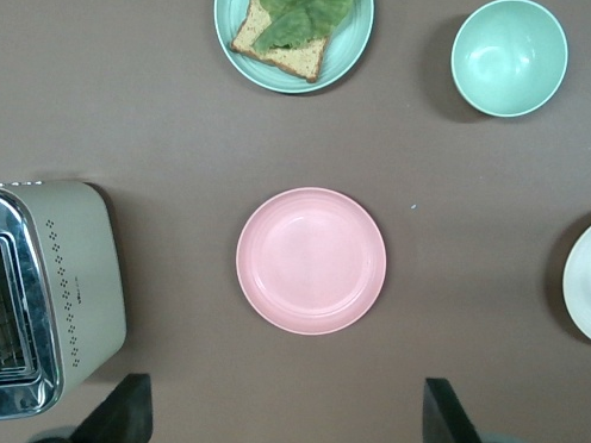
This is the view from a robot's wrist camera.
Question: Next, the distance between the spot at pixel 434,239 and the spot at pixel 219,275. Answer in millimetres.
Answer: about 298 mm

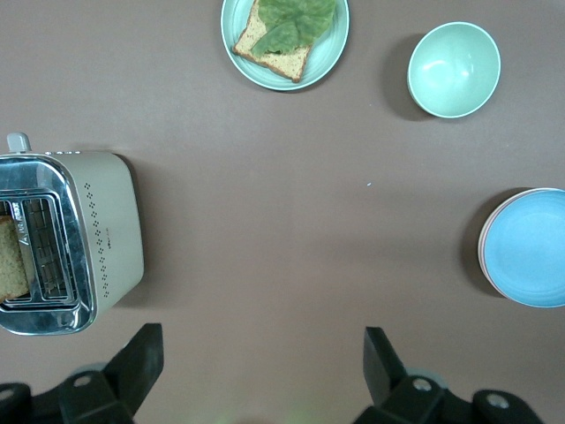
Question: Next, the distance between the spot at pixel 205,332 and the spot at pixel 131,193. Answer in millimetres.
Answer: about 296 mm

